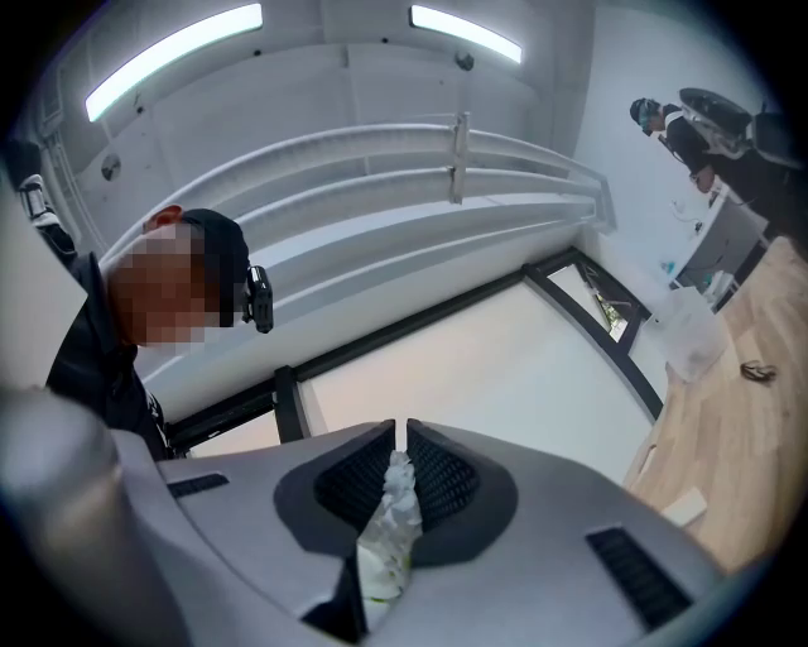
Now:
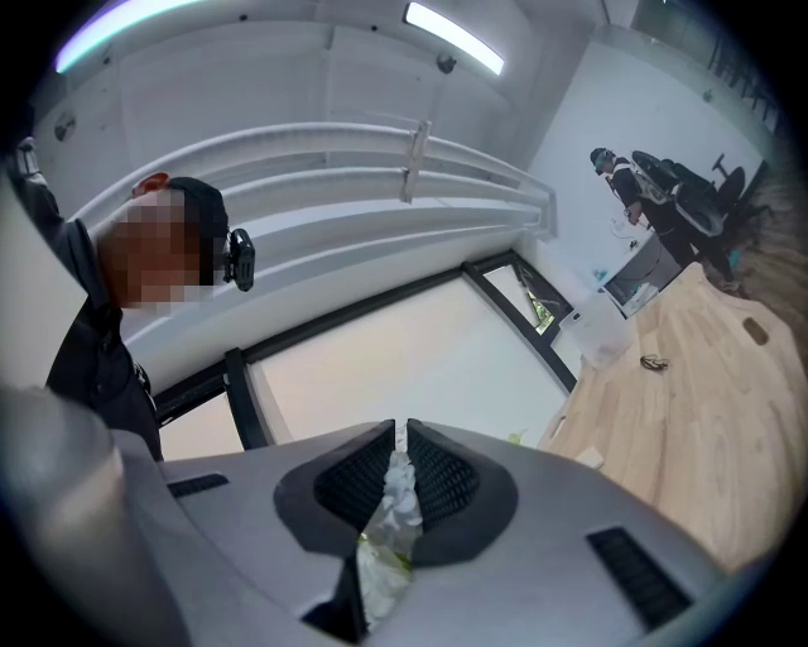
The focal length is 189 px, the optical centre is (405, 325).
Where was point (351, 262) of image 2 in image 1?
[404, 272]
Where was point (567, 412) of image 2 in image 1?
[658, 440]
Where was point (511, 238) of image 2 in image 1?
[571, 233]
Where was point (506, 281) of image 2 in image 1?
[572, 282]
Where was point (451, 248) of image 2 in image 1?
[510, 249]
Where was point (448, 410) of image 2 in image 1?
[517, 436]
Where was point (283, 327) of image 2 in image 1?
[334, 344]
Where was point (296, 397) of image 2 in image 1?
[347, 418]
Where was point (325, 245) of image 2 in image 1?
[374, 257]
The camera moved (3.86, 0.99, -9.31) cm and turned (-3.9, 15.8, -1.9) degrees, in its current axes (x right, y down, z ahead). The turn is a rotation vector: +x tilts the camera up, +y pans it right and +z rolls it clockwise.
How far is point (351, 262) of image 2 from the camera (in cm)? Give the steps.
Same point in image 1: (404, 272)
Lens distortion: small
Corrected for the turn = (404, 272) rotated by (3.9, -15.8, 1.9) degrees = (352, 254)
Shift in y = 254 − 262 = -8 px, too small to triangulate
Estimated depth ≈ 82.0 cm
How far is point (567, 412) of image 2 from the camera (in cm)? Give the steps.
Same point in image 1: (658, 440)
Lens distortion: too large to triangulate
Estimated depth ≈ 54.7 cm
